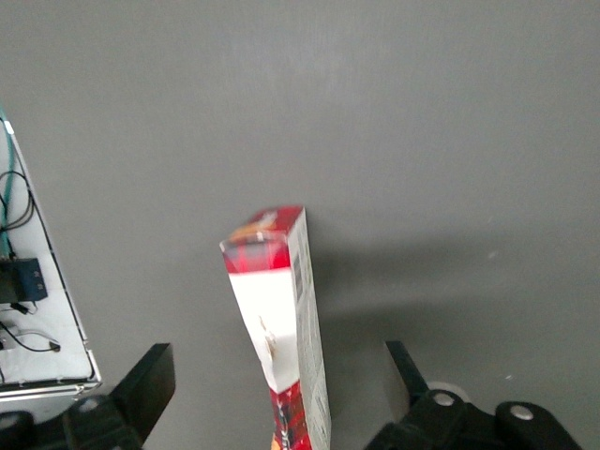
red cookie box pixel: (x=281, y=319)
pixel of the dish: Not in the image
